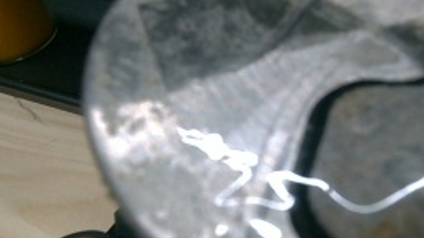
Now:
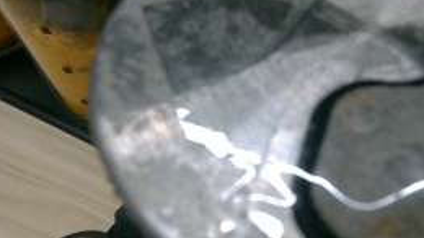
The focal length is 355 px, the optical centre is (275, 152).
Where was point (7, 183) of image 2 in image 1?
out of view
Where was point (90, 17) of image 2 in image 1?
out of view
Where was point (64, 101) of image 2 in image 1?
out of view
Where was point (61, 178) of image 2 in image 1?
out of view
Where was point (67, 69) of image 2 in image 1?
out of view
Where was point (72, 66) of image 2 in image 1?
out of view
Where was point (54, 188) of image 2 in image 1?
out of view
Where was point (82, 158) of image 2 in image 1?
out of view
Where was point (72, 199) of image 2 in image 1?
out of view
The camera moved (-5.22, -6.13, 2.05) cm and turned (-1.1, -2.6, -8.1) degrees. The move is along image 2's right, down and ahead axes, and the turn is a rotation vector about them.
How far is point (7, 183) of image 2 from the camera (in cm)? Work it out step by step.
In image 1: out of view, so can't triangulate
Estimated depth ≈ 18.3 cm
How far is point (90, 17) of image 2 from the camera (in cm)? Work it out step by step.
In image 1: out of view, so can't triangulate
Estimated depth ≈ 14.5 cm
